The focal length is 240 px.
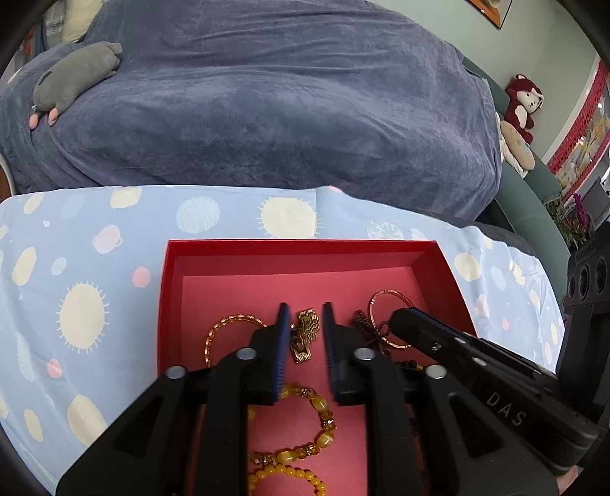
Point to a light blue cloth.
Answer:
(76, 267)

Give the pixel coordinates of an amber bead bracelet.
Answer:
(316, 405)

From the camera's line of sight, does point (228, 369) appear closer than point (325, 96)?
Yes

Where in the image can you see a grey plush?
[76,76]

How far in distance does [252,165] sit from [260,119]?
13.4cm

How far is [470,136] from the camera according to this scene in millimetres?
823

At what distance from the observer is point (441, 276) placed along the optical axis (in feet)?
0.665

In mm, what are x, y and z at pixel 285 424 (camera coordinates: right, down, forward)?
(-14, 126, 133)

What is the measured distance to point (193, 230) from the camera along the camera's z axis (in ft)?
0.683

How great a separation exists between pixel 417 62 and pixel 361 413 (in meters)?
1.279

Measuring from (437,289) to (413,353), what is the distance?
0.224 ft

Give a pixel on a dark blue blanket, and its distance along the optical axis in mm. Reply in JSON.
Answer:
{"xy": [267, 95], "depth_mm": 538}

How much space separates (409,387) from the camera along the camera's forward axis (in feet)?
0.212

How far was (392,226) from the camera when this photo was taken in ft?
0.918

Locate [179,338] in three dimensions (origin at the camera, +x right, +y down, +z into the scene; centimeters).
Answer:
(-9.2, 6.6, 14.5)

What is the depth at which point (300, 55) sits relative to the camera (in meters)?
0.678

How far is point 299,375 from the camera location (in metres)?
0.157

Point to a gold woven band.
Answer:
(305, 332)

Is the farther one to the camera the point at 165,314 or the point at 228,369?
the point at 165,314

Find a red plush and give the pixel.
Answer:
(522, 103)

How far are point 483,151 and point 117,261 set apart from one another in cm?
132.6

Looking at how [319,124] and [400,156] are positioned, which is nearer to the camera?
[319,124]

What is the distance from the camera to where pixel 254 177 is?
65.8cm
